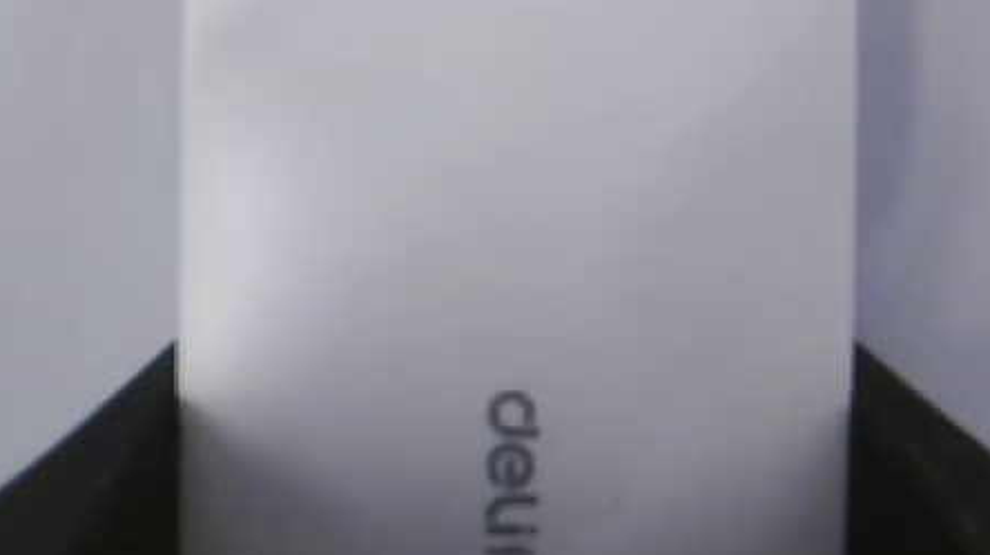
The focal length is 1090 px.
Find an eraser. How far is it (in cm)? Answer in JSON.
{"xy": [513, 232], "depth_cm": 9.4}
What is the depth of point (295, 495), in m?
0.095
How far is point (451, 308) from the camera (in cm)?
9.4
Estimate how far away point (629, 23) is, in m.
0.095
